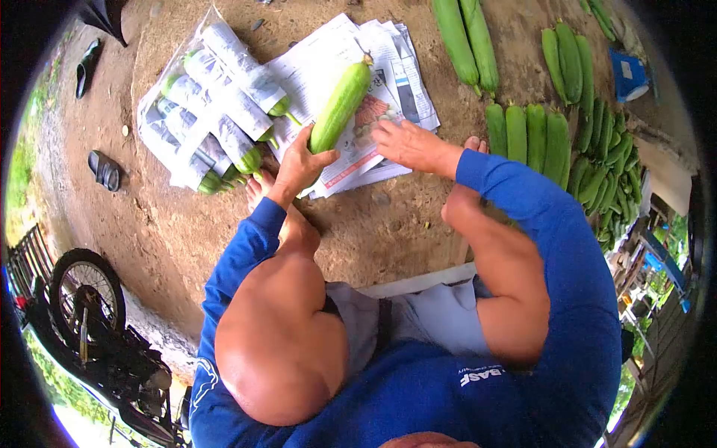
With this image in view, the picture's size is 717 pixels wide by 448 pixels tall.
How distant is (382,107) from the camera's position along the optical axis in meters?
0.44

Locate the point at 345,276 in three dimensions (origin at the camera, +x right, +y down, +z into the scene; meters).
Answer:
(-0.040, 0.154, 0.724)

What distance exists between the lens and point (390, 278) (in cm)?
73.6

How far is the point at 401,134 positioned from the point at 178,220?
2.095ft

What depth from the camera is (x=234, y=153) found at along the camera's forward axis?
40.2cm

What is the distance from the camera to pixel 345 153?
48.5 centimetres

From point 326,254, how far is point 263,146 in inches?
13.72

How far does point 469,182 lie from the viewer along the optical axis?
0.34 meters

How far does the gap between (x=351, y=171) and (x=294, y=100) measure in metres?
0.21

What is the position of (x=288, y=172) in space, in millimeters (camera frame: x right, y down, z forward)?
(-123, -98, 381)

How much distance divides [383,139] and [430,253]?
1.359 feet

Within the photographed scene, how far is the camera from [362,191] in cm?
55.4

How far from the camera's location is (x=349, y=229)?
0.61 metres

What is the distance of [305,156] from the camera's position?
1.289 ft

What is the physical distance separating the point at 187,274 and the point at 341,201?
60.7 centimetres

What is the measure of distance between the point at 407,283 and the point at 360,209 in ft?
0.72

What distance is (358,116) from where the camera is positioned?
444 millimetres

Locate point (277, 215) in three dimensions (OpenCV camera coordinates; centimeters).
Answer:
(-13.6, -2.1, 37.3)
